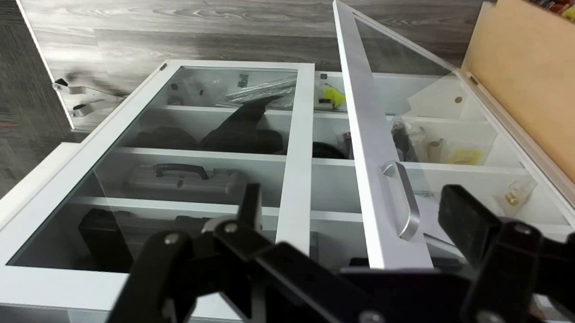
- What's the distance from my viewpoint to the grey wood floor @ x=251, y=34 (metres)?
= 1.43
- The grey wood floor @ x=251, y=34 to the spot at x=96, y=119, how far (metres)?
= 0.91
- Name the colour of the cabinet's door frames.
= White
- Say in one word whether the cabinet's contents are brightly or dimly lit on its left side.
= Dimly
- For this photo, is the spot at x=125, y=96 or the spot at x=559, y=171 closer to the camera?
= spot at x=559, y=171
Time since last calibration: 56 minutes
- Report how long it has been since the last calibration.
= 56 minutes
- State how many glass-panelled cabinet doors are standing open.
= One door
